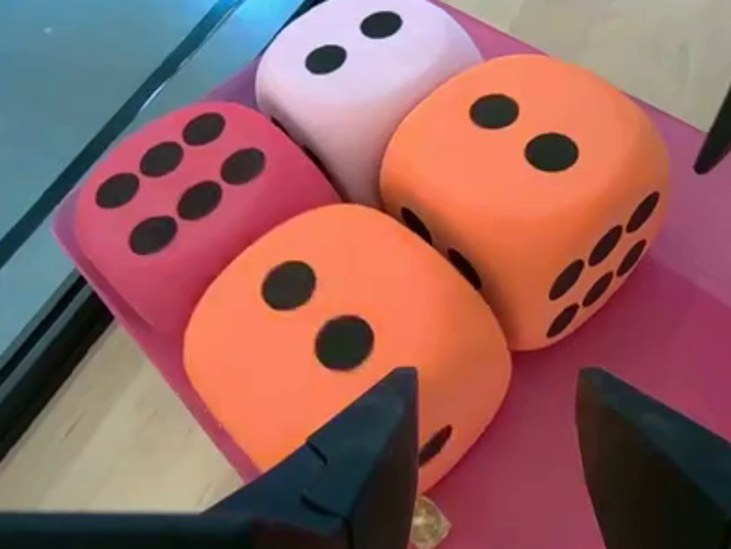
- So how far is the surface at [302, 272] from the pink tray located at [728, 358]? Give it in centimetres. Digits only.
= 17
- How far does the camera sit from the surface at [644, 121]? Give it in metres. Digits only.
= 0.19
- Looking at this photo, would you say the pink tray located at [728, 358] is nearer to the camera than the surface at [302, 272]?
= no
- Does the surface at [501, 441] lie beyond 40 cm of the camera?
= no
